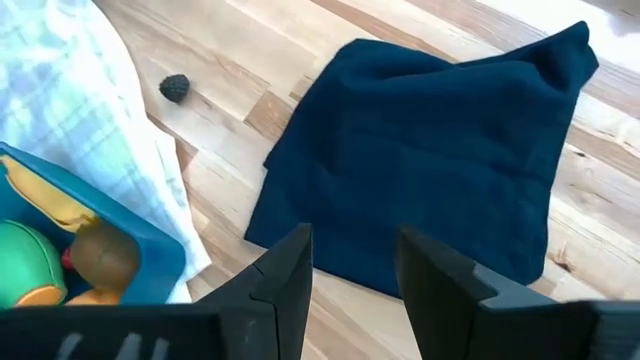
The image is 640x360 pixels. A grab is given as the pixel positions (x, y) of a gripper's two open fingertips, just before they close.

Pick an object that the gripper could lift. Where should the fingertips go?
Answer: [[168, 71], [195, 109]]

